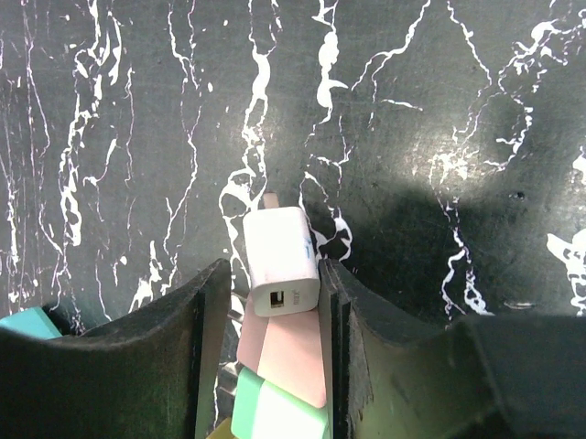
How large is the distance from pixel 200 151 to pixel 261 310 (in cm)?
9.7

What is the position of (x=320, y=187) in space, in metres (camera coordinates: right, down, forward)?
(0.011, -0.015, 0.158)

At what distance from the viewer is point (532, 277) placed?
0.402 ft

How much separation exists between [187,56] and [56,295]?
0.772 feet

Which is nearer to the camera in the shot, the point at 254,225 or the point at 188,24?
the point at 254,225

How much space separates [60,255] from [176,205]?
0.144m

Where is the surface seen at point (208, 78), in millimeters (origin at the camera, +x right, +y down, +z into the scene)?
(-42, -72, 178)

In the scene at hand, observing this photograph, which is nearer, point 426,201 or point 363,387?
point 363,387

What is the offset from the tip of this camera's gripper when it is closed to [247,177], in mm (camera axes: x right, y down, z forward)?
(-14, -39, 27)

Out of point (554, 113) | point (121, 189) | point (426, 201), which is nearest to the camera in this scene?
point (554, 113)

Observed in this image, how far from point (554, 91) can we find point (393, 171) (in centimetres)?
5.6

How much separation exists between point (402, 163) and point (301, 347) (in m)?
0.083

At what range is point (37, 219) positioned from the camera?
0.290 metres

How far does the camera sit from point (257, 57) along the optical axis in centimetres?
16.2

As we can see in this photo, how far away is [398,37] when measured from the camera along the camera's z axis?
131 mm

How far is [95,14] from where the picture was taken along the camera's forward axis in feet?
0.697

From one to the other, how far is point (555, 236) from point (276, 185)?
0.358 ft

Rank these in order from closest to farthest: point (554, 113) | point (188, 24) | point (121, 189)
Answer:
point (554, 113) < point (188, 24) < point (121, 189)

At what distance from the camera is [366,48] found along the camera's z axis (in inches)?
5.39

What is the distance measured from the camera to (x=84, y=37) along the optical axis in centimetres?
22.1

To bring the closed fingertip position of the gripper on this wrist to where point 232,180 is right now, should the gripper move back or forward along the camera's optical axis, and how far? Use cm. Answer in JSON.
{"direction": "forward", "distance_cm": 3.3}

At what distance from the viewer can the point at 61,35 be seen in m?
0.232

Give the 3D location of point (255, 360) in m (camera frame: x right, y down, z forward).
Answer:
(-0.017, 0.060, 0.157)

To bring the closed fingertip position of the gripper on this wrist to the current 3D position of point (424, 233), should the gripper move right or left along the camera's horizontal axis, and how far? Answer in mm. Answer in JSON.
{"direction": "right", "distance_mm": 58}

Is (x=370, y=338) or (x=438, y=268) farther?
(x=438, y=268)

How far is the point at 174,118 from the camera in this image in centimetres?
19.4

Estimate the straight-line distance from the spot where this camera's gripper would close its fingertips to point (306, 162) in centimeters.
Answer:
4.7
